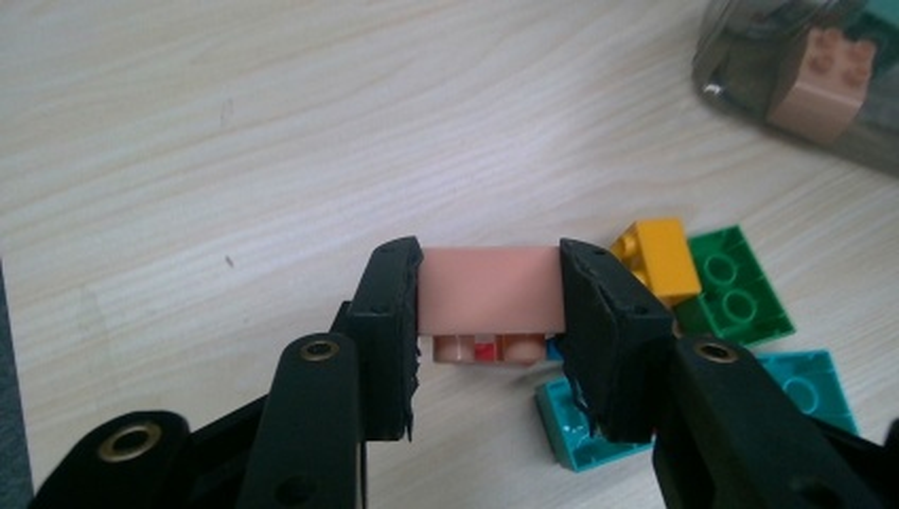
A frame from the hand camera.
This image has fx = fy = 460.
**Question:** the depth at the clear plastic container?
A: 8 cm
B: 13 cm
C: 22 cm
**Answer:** C

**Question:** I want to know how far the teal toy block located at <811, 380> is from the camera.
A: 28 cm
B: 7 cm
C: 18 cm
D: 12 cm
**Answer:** C

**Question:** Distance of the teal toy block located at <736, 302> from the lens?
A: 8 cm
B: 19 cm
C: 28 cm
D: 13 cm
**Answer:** B

